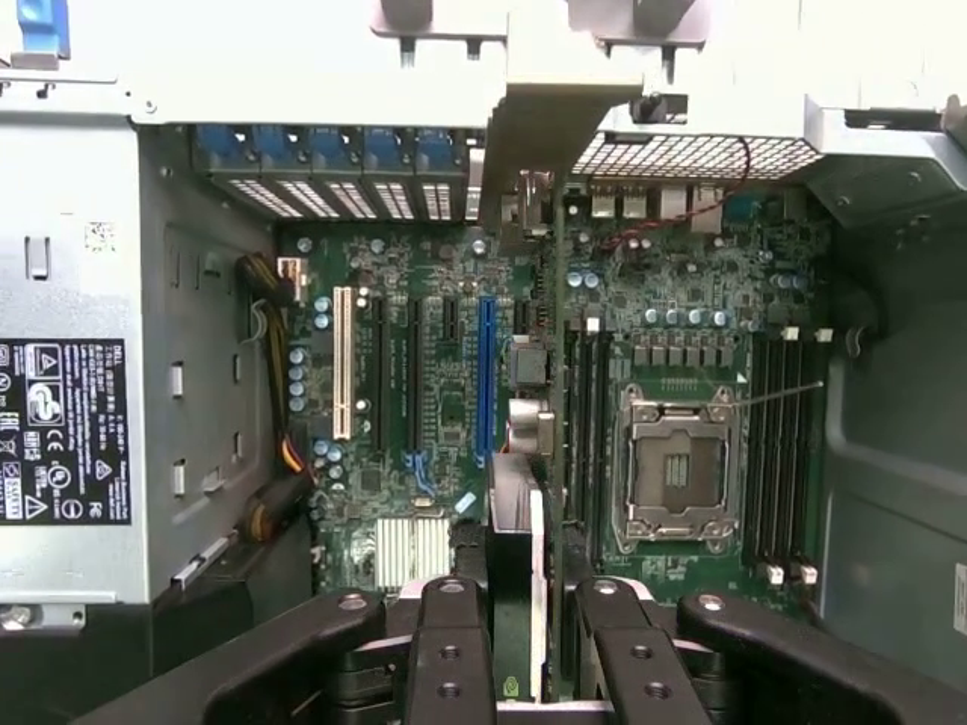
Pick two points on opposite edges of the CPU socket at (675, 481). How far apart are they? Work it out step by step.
Physical size ≈ 8.3 cm
Endpoints: (675, 539), (677, 401)
Apparent size = √((677 - 675)² + (539 - 401)²) = 138 px
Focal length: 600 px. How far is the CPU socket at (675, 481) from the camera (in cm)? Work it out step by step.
Distance from the camera = focal length × physical size / apparent size = 600 × 8.3 / 138 = 36.1 cm
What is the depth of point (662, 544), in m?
0.36
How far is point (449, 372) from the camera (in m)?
0.35
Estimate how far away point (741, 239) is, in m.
0.35
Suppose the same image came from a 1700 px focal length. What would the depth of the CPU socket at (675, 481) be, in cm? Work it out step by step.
Distance from the camera = focal length × physical size / apparent size = 1700 × 8.3 / 138 = 102.2 cm
